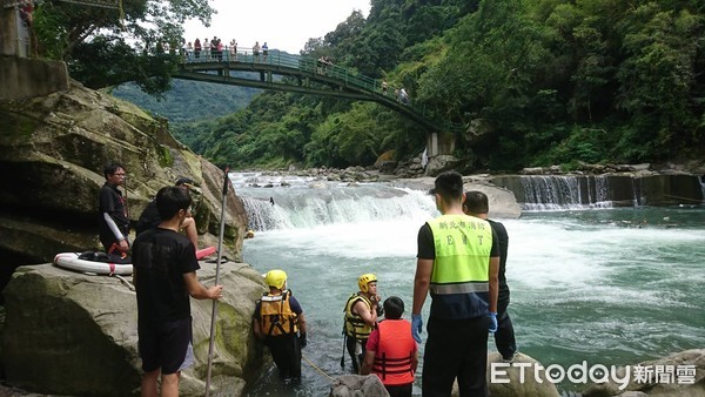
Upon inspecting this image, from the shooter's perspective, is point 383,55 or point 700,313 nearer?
point 700,313

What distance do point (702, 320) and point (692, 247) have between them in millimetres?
6286

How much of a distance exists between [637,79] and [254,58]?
65.8ft

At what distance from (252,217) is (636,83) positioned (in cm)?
2056

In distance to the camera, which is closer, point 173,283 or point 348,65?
point 173,283

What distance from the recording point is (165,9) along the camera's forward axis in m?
15.9

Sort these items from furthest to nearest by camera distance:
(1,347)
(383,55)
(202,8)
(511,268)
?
1. (383,55)
2. (202,8)
3. (511,268)
4. (1,347)

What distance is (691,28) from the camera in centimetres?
2138

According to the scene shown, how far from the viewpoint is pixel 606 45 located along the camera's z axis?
87.8 ft

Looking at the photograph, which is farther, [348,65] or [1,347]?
[348,65]

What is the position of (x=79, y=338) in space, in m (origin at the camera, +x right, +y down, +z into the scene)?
(-2.23, 1.14, 3.83)

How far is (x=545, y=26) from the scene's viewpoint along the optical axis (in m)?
29.7

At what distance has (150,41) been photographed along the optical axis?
53.4 feet

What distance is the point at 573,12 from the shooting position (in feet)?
94.5

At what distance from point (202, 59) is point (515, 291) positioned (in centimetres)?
2036

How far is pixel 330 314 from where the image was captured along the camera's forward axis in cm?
772

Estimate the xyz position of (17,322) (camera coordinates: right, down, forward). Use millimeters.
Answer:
(-2855, 1055, 3996)

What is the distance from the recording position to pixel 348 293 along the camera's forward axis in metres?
8.98

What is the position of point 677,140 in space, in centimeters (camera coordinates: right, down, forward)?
(1561, -279, 2256)

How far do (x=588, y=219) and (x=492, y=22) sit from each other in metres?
18.0

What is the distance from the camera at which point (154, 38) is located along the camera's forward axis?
16.3m

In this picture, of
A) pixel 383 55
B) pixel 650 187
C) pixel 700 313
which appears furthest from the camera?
pixel 383 55

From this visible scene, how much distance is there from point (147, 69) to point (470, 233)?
16.5m
